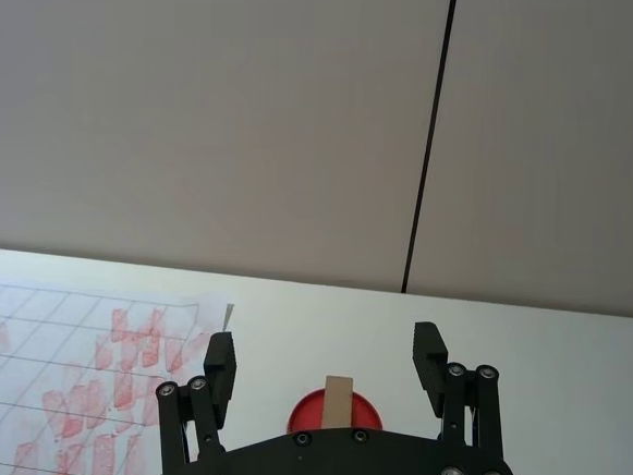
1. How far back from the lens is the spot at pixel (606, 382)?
0.348 meters.
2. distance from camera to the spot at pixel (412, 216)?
0.375 meters.
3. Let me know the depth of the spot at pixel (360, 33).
0.293 meters.
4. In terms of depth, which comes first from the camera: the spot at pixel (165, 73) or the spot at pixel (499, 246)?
The spot at pixel (165, 73).
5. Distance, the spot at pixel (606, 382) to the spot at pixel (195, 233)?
0.380 meters.
